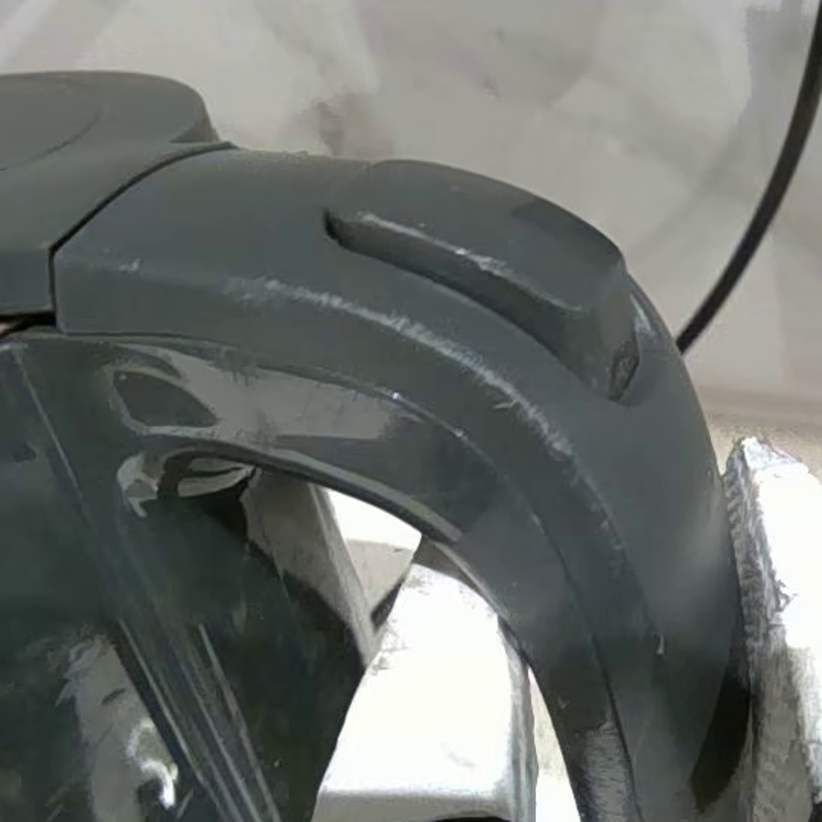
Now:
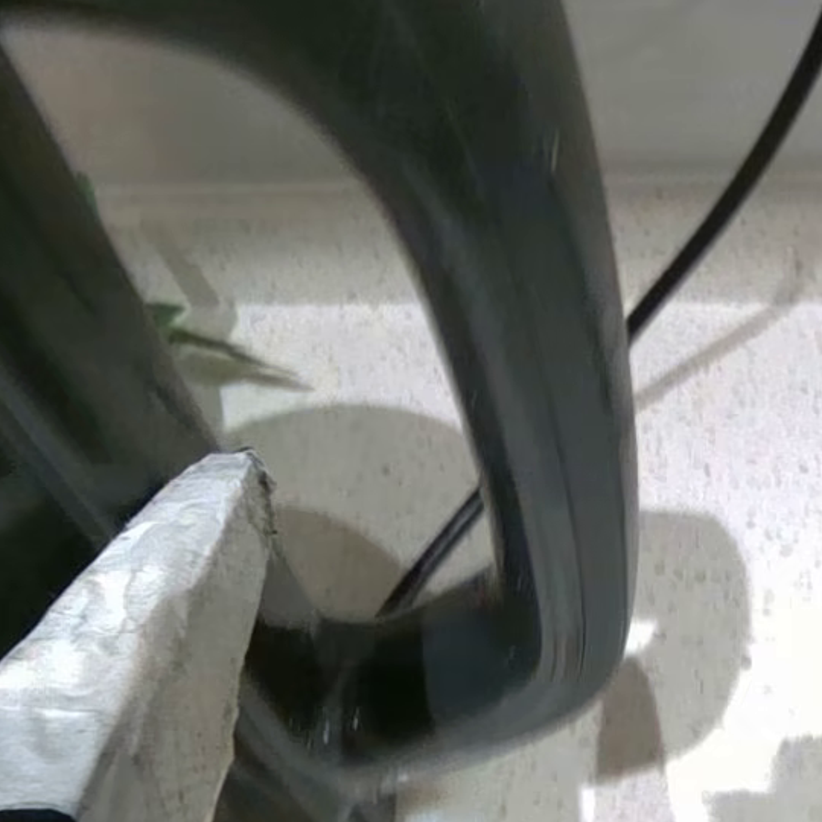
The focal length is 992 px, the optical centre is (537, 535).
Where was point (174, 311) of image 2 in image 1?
hidden
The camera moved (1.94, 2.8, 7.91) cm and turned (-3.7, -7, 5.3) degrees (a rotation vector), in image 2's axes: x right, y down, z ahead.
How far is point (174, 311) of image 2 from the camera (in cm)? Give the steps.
In image 1: hidden, so can't triangulate
Estimated depth ≈ 35.9 cm
